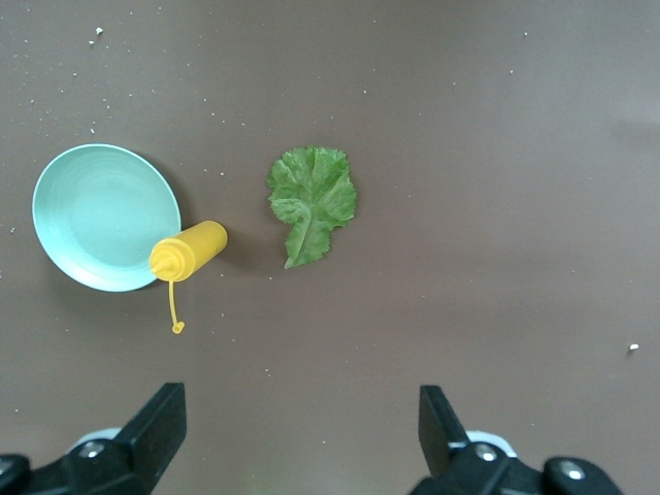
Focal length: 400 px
<question>If the lettuce leaf's image x-coordinate (increasing rightward) were mistakenly reported using the yellow squeeze bottle @ column 177, row 257's, would the value be too small or too large?</question>
<answer>too small</answer>
<question>Counting items across the picture from one side, which side, right or left, should you count from for the lettuce leaf to be counted after the yellow squeeze bottle @ column 177, row 257?</question>
<answer>left</answer>
